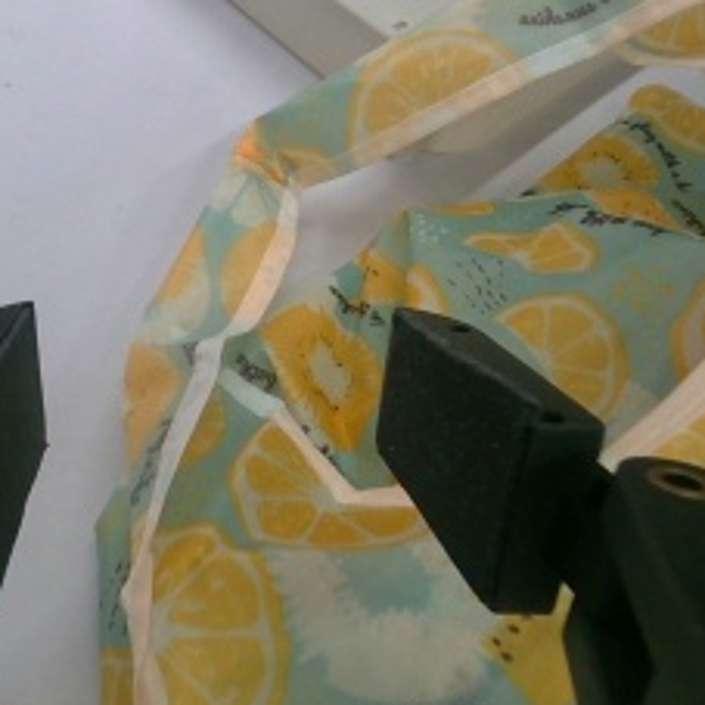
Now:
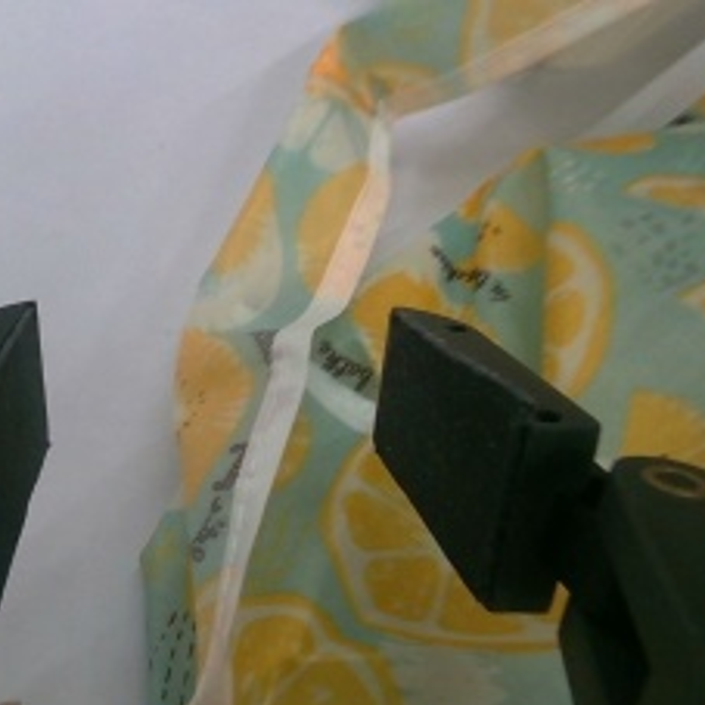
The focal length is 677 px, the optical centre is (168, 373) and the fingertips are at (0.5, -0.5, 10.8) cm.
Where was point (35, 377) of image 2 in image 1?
[33, 377]
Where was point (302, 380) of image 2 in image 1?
[214, 375]
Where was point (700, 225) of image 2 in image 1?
[509, 265]
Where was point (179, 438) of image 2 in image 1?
[125, 425]
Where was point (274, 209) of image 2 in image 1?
[203, 254]
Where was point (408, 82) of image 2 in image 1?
[310, 160]
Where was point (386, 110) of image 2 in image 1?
[295, 181]
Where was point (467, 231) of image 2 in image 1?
[359, 275]
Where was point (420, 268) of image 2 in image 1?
[320, 302]
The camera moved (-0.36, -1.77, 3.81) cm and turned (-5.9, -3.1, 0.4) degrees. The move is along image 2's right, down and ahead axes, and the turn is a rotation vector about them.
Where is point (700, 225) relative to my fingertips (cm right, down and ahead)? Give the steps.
Same point in image 1: (509, 265)
Lens distortion: small
Corrected for the turn = (509, 265) rotated by (5.9, 3.1, -0.4) degrees = (564, 185)
Disparity in x = 564 − 700 = -136 px
Pixels from centre = 564 − 168 = 396 px
Depth = (focal length × move right − pixels from centre × move ahead) ÷ disparity = (677 × (-0.36) − 396 × 3.81) ÷ (-136) = (-243.72 − 1508.76) ÷ (-136) = -1752.48 ÷ (-136) = 12.9 cm
Right of the camera ≈ 10.3 cm
Down from the camera ≈ -2.9 cm
From the fingertips = (right, down, depth) − fingertips = (10.3, -2.9, 12.9) − (0.5, -0.5, 10.8) = (9.8, -2.4, 2.1) cm
Would closing now pinch that exact spot? no
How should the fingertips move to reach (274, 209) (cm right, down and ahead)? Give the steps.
Same point in image 1: (203, 254)
Lens distortion: small
Corrected for the turn = (203, 254) rotated by (5.9, 3.1, -0.4) degrees = (240, 179)
Disparity in x = 240 − 274 = -34 px
Pixels from centre = 240 − 168 = 72 px
Depth = (focal length × move right − pixels from centre × move ahead) ÷ disparity = (677 × (-0.36) − 72 × 3.81) ÷ (-34) = (-243.72 − 274.32) ÷ (-34) = -518.04 ÷ (-34) = 15.2 cm
Right of the camera = (x − centre x) × depth ÷ focal length = (274 − 168) × 15.2 ÷ 677 = 2.4 cm
Down from the camera = (y − centre y) × depth ÷ focal length = (209 − 373) × 15.2 ÷ 677 = -3.7 cm
From the fingertips = (right, down, depth) − fingertips = (2.4, -3.7, 15.2) − (0.5, -0.5, 10.8) = (1.9, -3.2, 4.4) cm
Would closing now pinch that exact spot? no
